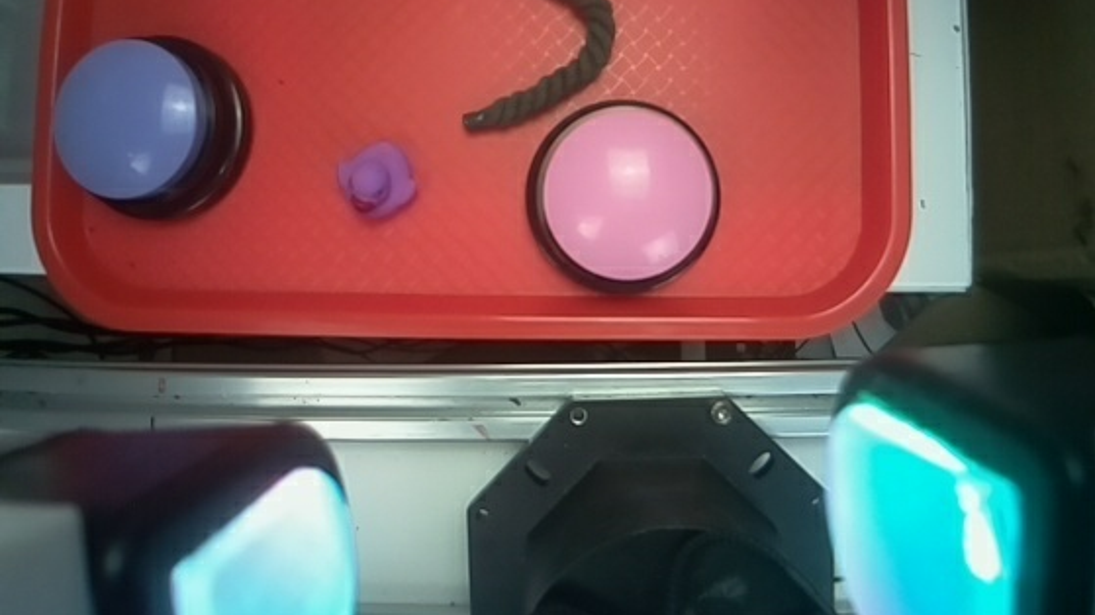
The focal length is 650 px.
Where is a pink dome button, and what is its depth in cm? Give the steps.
Pixel: (621, 192)
Edges: (531, 197), (717, 197)
Apparent span = 717 − 531 = 186 px
Real span ≈ 7.8 cm
Distance = focal length × real span / apparent span = 650 × 7.8 / 186 = 27.3 cm
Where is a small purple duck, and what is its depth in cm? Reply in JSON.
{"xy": [377, 177], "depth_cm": 27.9}
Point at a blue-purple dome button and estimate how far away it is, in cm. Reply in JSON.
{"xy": [140, 122], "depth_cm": 26.6}
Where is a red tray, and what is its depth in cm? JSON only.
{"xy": [175, 281], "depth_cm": 29.1}
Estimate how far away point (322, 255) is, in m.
0.29
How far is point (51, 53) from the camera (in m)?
0.28
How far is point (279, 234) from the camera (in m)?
0.29
